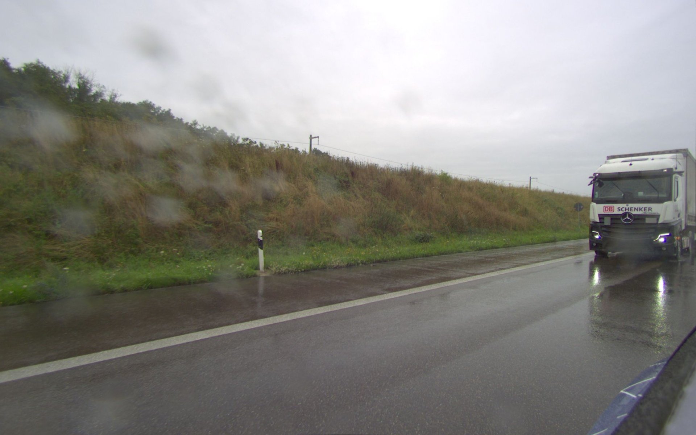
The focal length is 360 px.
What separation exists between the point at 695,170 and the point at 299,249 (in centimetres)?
1592

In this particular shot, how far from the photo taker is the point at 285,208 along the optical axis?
1501 cm

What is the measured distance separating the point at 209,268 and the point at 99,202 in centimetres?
421

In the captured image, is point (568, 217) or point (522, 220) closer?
point (522, 220)

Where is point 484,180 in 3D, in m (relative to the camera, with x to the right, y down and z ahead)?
(13.12, -2.91, 33.33)

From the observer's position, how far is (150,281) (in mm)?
7481

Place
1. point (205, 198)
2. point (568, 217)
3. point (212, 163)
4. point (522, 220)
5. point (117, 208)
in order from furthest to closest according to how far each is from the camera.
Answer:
point (568, 217) > point (522, 220) > point (212, 163) > point (205, 198) > point (117, 208)

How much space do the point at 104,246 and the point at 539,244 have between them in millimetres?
20204

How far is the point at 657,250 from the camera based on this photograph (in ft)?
40.2

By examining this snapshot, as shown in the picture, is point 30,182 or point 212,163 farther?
point 212,163

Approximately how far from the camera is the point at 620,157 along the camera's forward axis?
47.5 feet

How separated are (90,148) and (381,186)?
14.6m

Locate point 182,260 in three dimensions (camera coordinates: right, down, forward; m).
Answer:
(-4.48, 1.26, 10.01)

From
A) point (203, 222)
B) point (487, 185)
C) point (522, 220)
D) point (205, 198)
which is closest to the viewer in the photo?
point (203, 222)

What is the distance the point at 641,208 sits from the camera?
41.1 ft

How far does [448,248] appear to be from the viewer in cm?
1455

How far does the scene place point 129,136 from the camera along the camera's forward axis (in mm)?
14592

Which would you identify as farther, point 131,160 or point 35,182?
point 131,160

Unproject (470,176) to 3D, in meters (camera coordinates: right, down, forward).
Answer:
(11.79, -3.31, 33.44)

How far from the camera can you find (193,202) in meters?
12.7

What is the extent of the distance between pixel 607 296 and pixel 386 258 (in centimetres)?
842

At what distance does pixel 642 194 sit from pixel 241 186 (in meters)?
14.5

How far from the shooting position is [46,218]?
9798 millimetres
